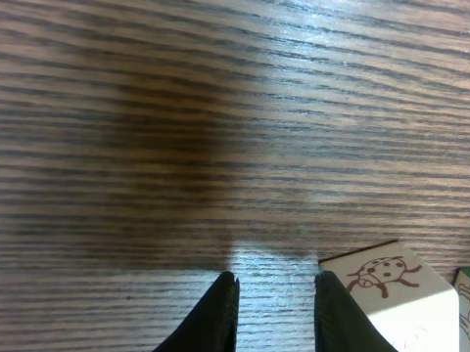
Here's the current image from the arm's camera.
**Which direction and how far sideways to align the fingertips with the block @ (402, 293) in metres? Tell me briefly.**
Best guess: 0.038 metres right.

